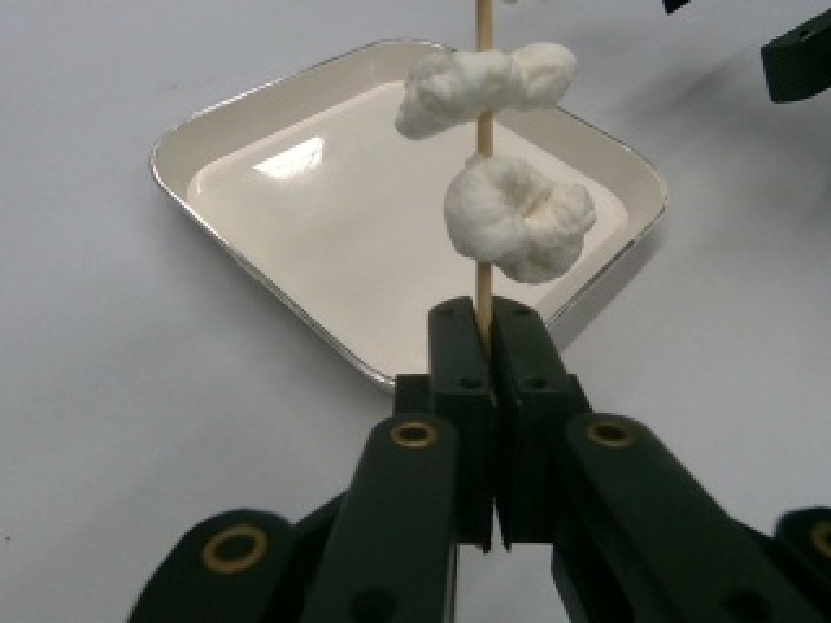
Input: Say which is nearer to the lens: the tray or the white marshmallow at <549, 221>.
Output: the white marshmallow
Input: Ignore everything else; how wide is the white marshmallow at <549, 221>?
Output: ~0.6 in
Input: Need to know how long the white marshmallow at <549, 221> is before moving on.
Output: ~0.9 in
